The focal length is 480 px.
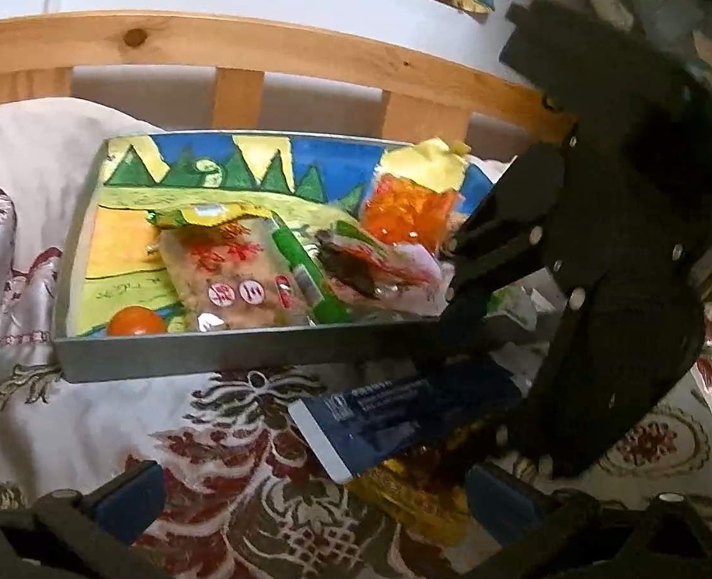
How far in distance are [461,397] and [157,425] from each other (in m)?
0.154

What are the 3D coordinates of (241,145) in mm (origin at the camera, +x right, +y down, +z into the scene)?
(-103, -136, 415)

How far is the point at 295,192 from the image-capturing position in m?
0.409

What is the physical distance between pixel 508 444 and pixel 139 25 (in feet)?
1.422

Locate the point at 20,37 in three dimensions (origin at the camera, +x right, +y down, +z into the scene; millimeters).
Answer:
(-289, -241, 300)

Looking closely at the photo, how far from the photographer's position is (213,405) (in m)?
0.218

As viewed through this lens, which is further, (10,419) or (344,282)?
(344,282)

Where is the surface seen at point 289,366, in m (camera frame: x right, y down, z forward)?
(-0.037, 0.043, 0.259)

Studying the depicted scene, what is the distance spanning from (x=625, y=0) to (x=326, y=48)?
0.443m

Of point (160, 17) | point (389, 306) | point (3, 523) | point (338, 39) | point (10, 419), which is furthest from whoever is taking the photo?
point (338, 39)

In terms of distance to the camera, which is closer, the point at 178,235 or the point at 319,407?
the point at 319,407

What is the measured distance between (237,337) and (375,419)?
8.1 cm

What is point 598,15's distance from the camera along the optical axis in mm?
574

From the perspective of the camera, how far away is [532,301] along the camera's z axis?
0.298m

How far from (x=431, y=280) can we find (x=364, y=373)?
0.261ft

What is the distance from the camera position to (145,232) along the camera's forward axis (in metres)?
0.324

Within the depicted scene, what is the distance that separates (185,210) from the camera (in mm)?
260

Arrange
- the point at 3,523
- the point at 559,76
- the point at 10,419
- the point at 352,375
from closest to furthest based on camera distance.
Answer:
the point at 3,523, the point at 559,76, the point at 10,419, the point at 352,375

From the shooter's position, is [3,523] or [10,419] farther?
[10,419]

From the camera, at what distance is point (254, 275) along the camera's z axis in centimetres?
26.9

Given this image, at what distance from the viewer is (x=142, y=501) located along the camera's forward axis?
104 millimetres

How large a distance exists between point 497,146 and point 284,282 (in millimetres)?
448

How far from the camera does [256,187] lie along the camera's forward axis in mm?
400
